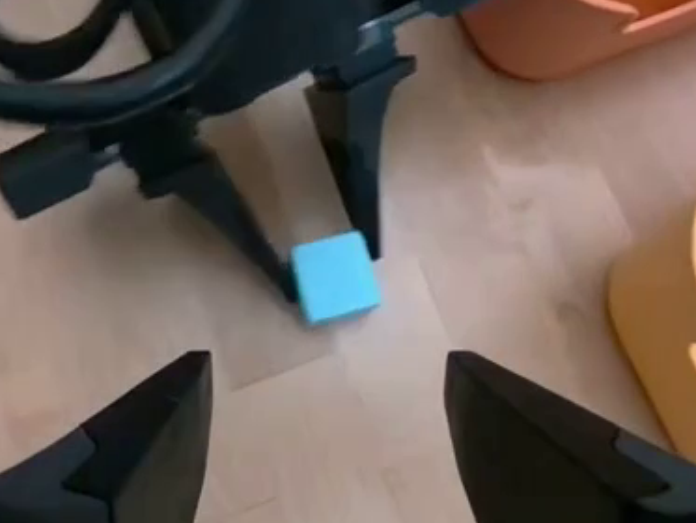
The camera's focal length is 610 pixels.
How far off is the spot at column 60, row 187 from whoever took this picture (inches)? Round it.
7
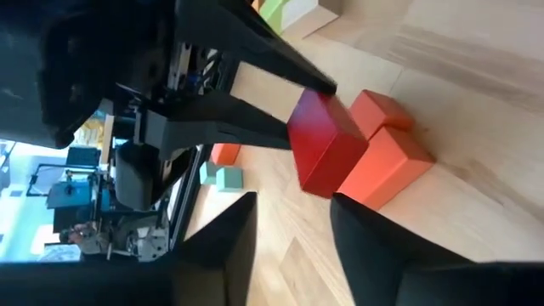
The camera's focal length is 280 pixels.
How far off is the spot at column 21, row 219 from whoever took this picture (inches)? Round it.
106
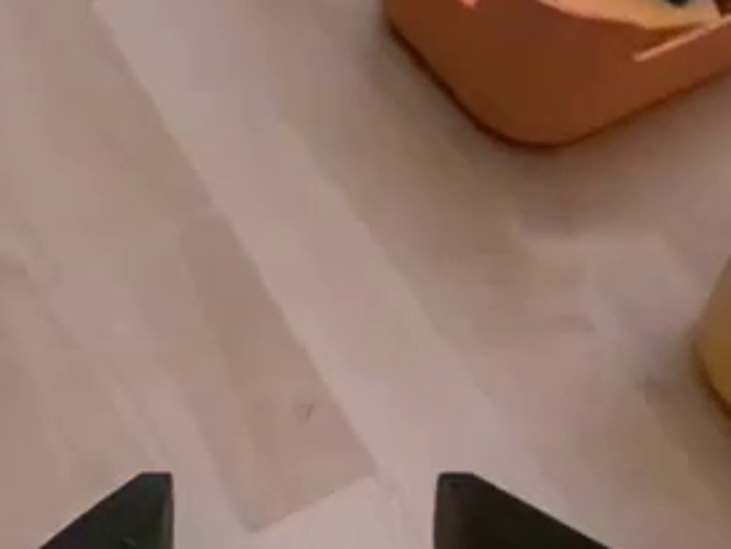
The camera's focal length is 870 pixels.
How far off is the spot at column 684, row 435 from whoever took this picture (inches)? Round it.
12
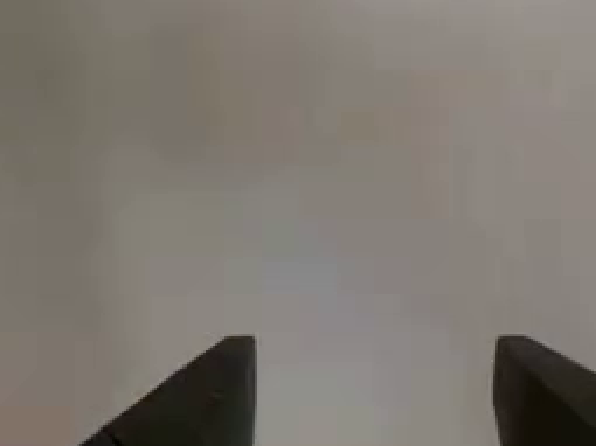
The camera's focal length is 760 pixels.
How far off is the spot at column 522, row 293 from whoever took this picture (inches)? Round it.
6
